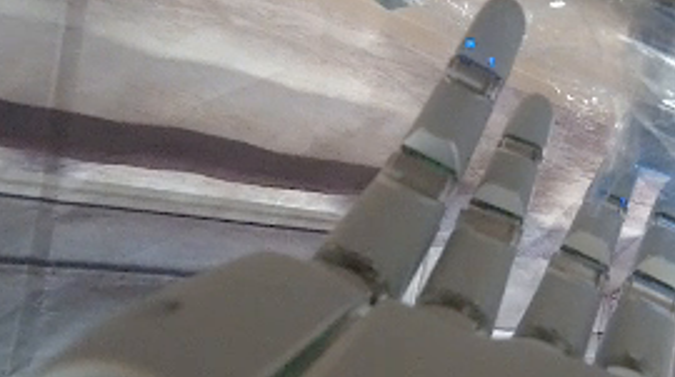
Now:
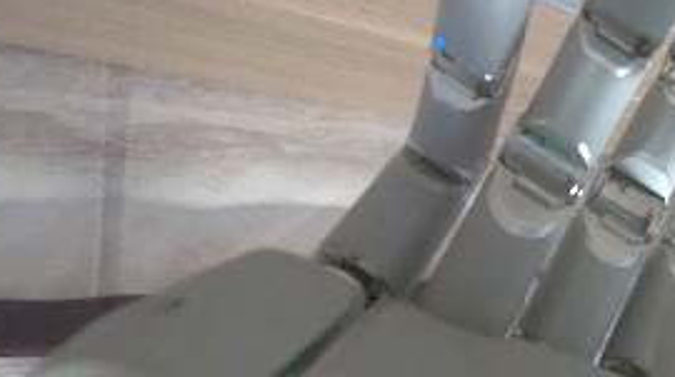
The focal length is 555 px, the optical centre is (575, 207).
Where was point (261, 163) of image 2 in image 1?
[209, 28]
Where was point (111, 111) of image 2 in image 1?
out of view
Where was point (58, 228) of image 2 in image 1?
[23, 43]
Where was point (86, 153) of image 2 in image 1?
out of view
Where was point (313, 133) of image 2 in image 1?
[261, 12]
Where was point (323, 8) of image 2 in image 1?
out of view
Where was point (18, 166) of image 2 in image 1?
out of view
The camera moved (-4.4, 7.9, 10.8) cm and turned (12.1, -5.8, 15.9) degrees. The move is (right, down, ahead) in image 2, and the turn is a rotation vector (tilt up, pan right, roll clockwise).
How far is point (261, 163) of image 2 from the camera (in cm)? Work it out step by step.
Same point in image 1: (209, 28)
Lens distortion: small, but non-square pixels can throw off triangulation
Depth ≈ 42.7 cm
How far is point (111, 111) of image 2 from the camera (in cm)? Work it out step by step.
Same point in image 1: out of view, so can't triangulate
Depth ≈ 38.3 cm
